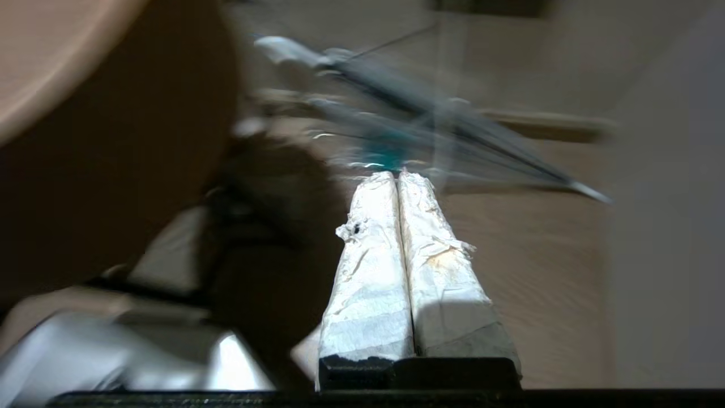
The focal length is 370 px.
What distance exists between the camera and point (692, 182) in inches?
19.88

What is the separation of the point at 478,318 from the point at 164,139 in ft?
0.90

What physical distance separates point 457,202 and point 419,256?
720mm

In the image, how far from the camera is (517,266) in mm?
738

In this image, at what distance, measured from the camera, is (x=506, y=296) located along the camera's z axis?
726 mm

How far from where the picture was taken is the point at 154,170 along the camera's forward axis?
0.914ft

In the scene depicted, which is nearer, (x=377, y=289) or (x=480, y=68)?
(x=377, y=289)

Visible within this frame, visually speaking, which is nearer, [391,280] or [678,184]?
[391,280]

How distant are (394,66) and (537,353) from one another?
0.61 meters

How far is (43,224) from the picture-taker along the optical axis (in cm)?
23.1

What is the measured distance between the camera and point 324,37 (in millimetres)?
636

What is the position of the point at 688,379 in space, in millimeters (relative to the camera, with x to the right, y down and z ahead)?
(441, 230, 486)

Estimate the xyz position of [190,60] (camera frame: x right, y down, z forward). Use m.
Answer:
(-0.130, -0.112, 0.272)

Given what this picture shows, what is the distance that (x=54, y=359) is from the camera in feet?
1.51

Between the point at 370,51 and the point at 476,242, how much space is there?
429 millimetres

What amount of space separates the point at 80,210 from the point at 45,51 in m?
0.10

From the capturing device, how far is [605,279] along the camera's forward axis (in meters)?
0.71

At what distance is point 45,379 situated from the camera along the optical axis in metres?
0.45

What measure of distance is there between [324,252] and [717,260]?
2.011 ft

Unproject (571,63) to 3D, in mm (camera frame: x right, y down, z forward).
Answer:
(354, -247, 606)

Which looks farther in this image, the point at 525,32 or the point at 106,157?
the point at 525,32

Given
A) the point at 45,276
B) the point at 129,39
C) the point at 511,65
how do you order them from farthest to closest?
the point at 511,65, the point at 45,276, the point at 129,39

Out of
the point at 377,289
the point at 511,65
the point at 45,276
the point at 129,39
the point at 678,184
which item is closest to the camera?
the point at 377,289
